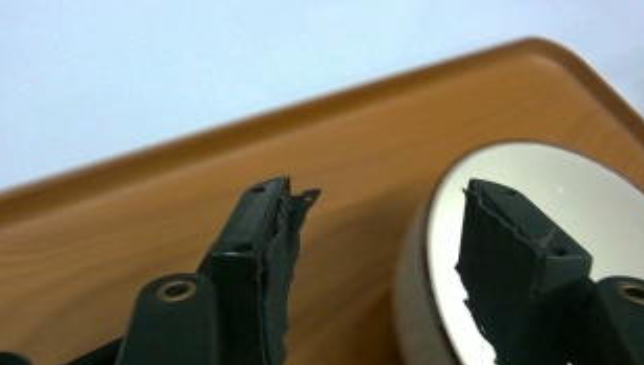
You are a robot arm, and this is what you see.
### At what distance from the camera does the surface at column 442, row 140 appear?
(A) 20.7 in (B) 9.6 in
B

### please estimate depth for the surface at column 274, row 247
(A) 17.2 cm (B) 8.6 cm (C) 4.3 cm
B

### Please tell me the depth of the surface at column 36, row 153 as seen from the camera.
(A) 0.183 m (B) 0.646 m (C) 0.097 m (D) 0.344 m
A

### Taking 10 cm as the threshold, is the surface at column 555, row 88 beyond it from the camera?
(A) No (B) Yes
B

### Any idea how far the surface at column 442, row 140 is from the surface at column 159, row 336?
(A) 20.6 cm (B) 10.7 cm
A

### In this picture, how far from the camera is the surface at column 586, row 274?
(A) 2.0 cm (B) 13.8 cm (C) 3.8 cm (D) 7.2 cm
D

